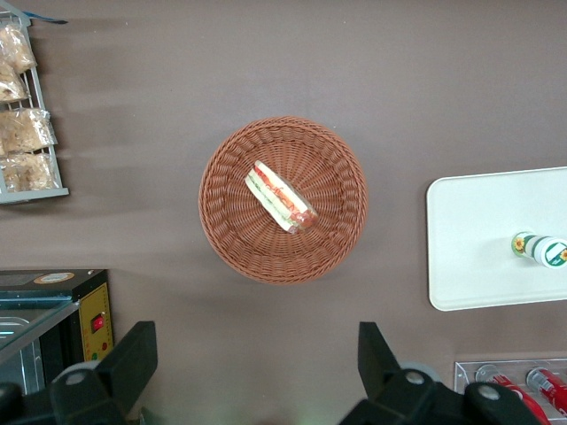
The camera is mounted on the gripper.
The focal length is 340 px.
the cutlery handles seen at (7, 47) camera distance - Cutlery handles not visible.
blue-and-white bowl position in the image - Not in frame.
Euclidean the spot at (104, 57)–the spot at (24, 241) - 369 mm.
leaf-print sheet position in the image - Not in the image.
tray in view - Yes.
